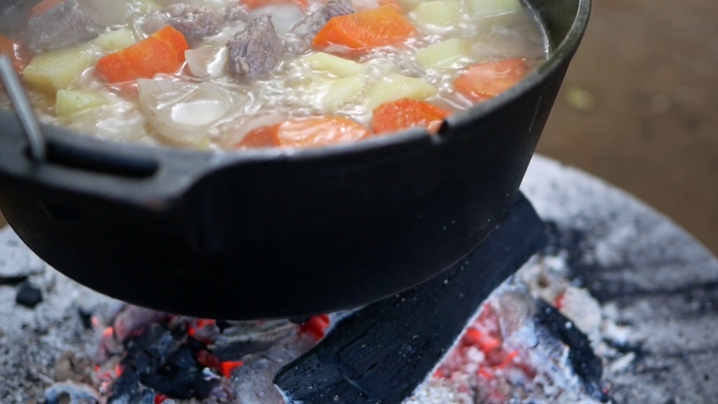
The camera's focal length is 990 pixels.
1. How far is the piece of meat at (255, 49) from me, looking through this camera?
42.1 cm
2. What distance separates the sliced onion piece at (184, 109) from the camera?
39.4 cm
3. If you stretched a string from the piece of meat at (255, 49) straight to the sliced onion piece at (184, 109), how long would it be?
4.6 cm
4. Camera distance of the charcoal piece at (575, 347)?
49.4 cm
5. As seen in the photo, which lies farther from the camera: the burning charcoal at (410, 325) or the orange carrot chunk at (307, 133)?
The burning charcoal
